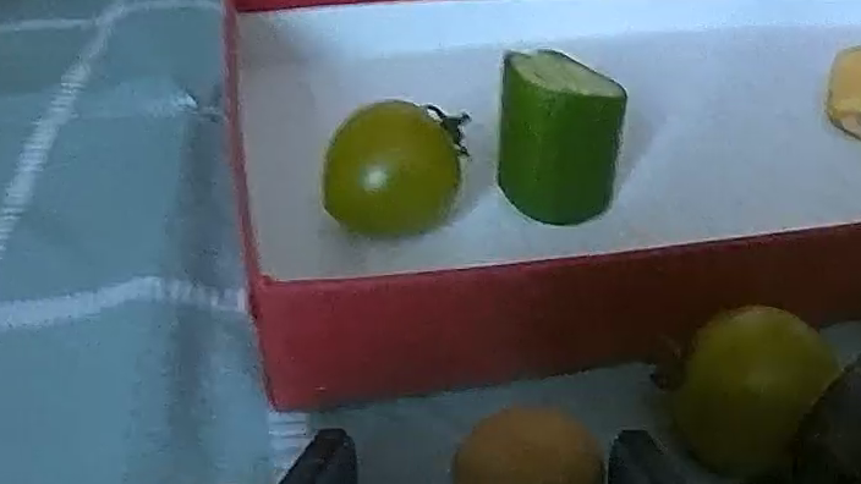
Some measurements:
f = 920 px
Q: Suppose the frame were flipped horizontally; would the green tomato near (x=393, y=176) then be rightward of the cucumber stub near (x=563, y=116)?
A: yes
Q: In a Ken Burns effect going from the green tomato near (x=393, y=176) to the cucumber stub, does the view drift right or left?
A: right
